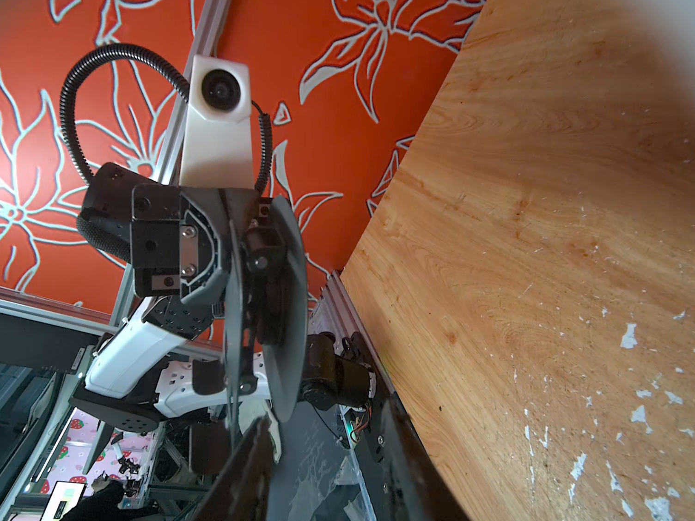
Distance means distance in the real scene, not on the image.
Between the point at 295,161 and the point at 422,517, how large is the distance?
2.137ft

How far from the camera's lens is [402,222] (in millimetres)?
589

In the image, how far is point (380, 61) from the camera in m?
0.621

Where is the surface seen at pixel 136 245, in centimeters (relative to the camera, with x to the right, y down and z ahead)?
(-13.0, -0.9, 18.1)

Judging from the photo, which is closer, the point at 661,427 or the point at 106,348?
the point at 661,427

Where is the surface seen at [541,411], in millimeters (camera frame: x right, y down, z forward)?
(175, 128, 297)

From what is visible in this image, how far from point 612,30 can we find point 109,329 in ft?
3.132

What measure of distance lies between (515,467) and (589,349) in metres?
0.120

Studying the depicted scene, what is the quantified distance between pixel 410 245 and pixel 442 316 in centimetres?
14.8

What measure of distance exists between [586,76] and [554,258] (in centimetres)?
20.6

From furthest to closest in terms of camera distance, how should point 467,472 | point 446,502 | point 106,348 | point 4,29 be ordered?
1. point 4,29
2. point 106,348
3. point 467,472
4. point 446,502

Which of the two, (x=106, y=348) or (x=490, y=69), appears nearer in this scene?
(x=106, y=348)

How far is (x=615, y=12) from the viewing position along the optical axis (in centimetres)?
36.4

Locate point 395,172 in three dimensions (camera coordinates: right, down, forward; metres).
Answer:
(0.109, -0.192, 0.727)

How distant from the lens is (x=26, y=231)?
1.848ft

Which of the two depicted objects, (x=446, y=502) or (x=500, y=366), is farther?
(x=500, y=366)

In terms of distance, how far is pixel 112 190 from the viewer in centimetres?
22.9

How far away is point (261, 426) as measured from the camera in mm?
88

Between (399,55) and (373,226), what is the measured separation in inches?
12.75

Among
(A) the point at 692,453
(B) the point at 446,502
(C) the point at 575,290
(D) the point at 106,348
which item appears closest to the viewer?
(B) the point at 446,502

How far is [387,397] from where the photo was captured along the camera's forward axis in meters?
0.475

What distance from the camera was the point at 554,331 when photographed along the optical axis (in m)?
0.310

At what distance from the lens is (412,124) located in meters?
0.690
